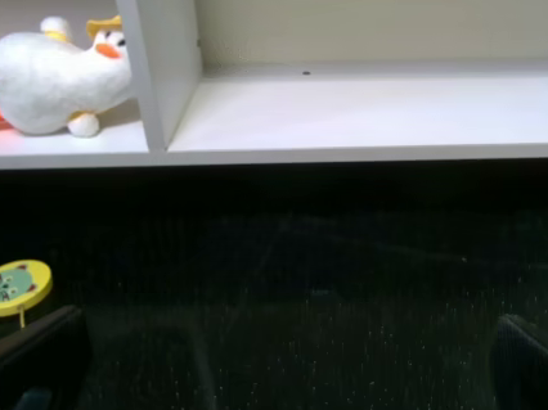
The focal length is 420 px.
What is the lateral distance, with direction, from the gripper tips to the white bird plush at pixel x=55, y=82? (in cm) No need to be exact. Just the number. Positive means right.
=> -18
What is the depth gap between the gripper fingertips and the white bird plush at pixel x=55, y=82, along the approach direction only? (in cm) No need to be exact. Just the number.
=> 23
